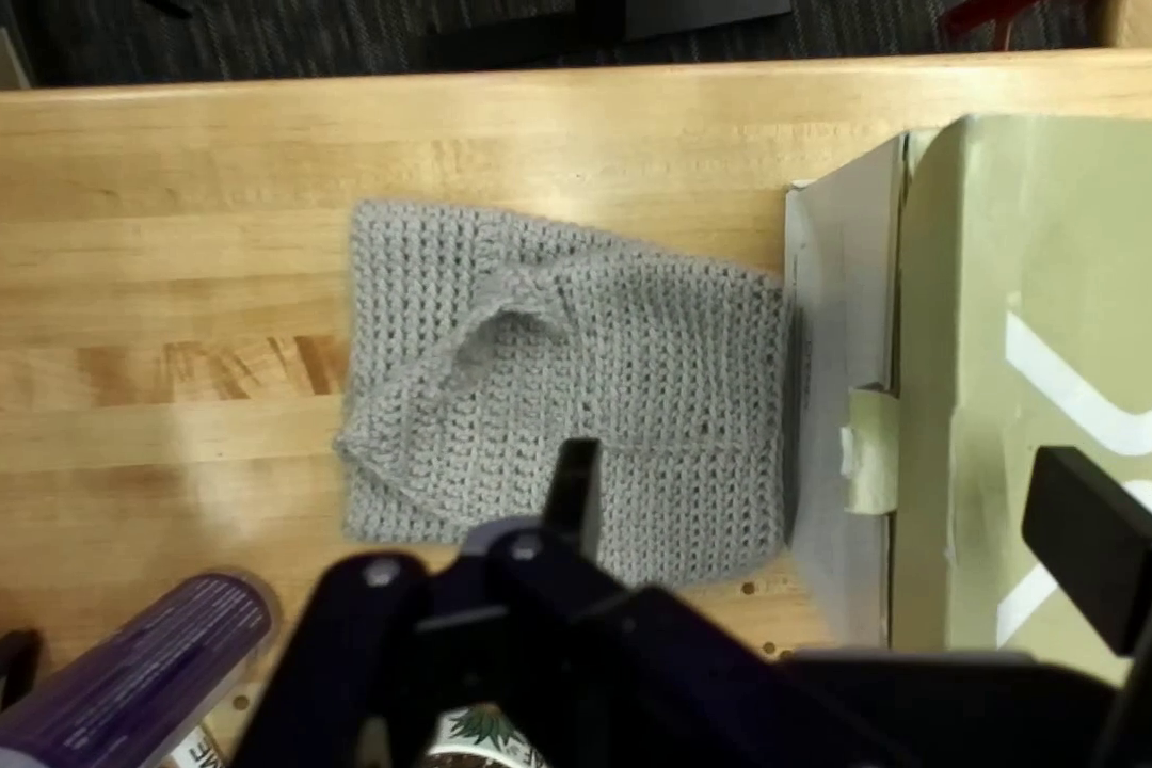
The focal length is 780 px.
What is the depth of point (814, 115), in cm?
32.8
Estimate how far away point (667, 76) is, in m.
0.32
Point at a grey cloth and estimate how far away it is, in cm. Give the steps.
Pixel: (589, 363)
Edges: (349, 363), (781, 429)
Span in pixels = √((781 − 349)² + (429 − 363)²) = 437 px
Actual span ≈ 18.1 cm
Distance from the camera = focal length × actual span ÷ span in pixels = 780 × 18.1 ÷ 437 = 32.3 cm
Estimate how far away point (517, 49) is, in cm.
117.5
